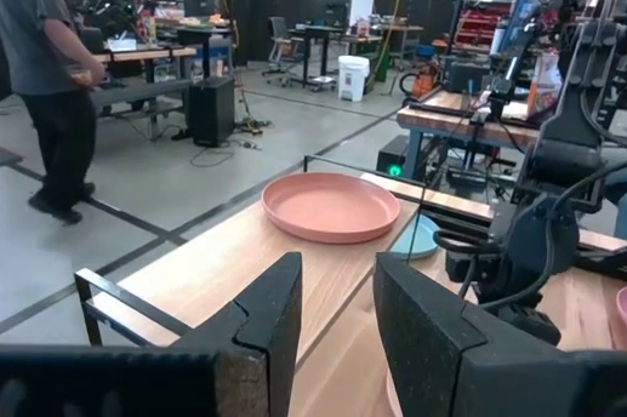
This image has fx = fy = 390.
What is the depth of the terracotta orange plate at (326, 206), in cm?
54.3
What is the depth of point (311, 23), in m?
5.81
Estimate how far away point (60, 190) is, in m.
2.38
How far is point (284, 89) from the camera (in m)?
6.13
